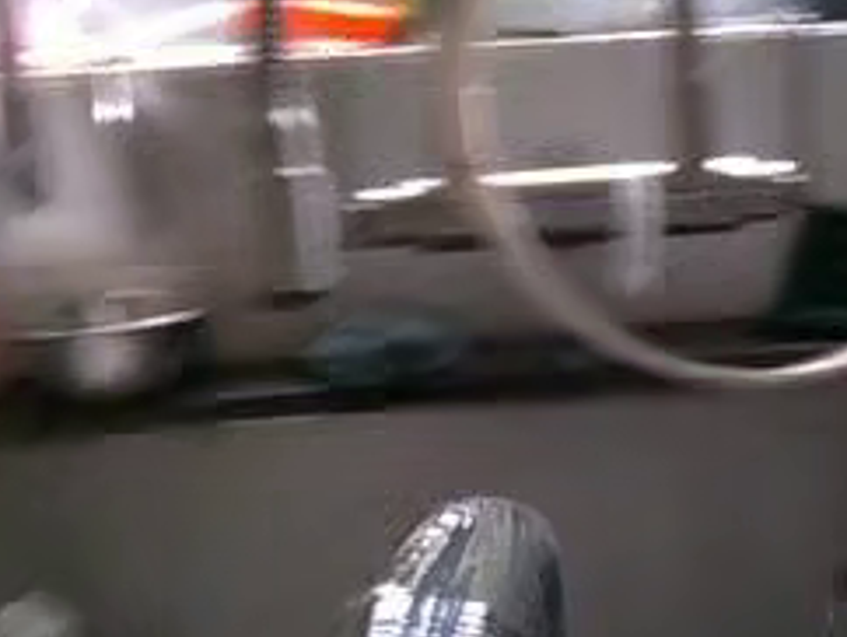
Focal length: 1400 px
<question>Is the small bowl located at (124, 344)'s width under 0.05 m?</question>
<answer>no</answer>
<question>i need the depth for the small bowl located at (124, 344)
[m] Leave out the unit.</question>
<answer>0.564</answer>
